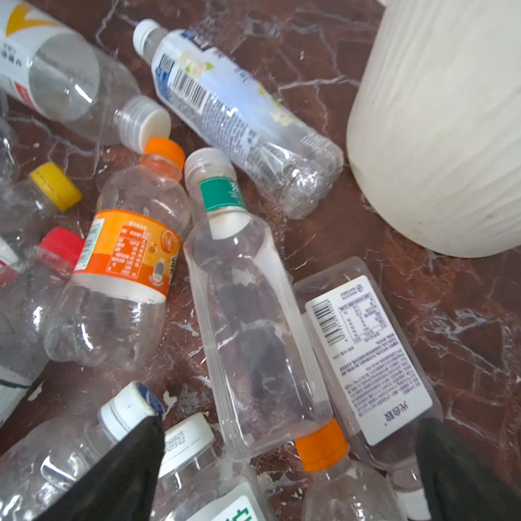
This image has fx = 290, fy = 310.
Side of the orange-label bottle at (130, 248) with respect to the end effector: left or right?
left
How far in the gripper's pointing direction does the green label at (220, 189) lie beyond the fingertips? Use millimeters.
about 157 millimeters
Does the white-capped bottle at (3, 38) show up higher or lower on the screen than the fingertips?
higher
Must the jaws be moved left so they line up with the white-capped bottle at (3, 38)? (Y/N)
Y
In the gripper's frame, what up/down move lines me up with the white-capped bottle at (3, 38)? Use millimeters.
127 millimeters up
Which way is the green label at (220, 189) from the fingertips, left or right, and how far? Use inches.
1.8 inches left
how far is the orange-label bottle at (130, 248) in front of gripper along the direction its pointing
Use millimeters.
about 106 millimeters
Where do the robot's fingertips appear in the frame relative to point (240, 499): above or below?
above
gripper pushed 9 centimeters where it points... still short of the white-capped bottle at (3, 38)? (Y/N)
Y
